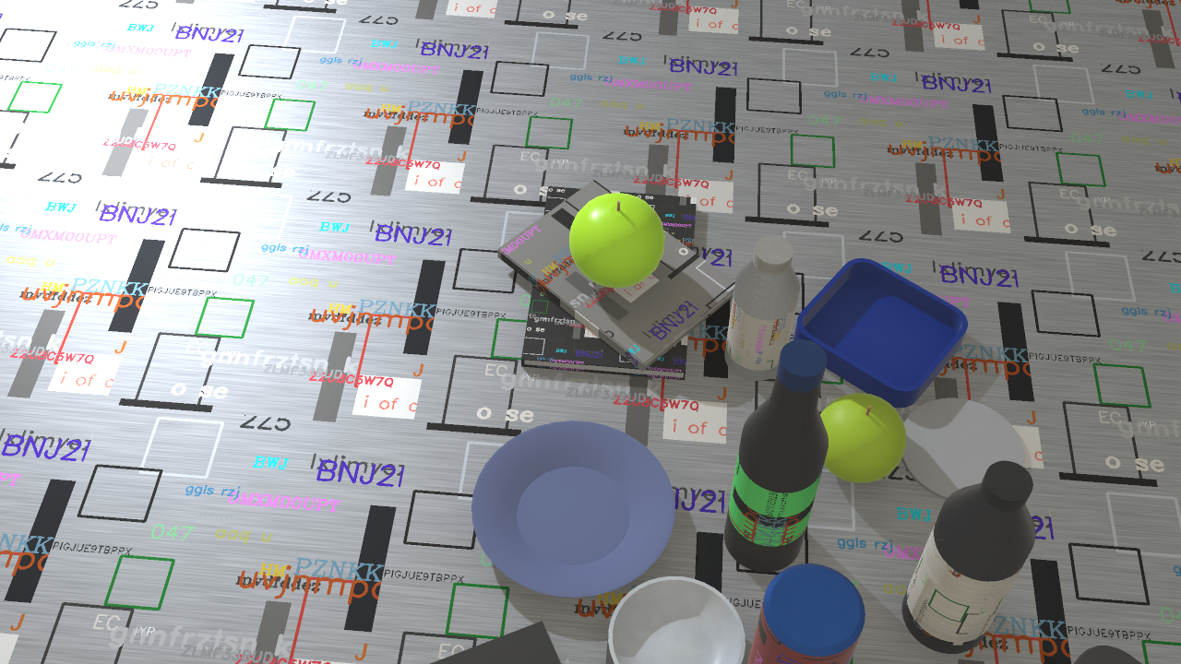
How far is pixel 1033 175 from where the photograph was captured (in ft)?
4.251

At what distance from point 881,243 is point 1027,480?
1.355 ft

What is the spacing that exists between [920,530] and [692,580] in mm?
190

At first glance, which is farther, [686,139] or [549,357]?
[686,139]

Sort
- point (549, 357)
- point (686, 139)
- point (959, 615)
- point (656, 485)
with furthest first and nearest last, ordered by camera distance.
1. point (686, 139)
2. point (549, 357)
3. point (656, 485)
4. point (959, 615)

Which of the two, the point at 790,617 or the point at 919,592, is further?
the point at 919,592

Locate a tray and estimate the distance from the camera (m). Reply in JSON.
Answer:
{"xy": [882, 331], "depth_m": 1.173}

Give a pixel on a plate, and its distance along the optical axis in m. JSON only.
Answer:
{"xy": [573, 509], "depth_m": 1.060}

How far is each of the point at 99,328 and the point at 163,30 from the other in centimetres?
39.2

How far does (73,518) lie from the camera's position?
3.457 ft

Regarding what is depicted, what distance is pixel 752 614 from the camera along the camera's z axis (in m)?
1.011

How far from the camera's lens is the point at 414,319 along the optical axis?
1.179 m

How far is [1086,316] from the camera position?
119.0cm

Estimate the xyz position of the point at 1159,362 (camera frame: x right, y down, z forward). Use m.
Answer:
(0.484, 0.026, 1.160)

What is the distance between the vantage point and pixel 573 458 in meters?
1.085

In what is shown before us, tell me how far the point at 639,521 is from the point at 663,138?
1.413ft

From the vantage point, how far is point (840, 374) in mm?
1145

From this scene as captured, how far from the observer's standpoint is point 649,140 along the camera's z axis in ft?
4.325

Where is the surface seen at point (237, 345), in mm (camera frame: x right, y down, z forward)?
(-300, 11, 1159)
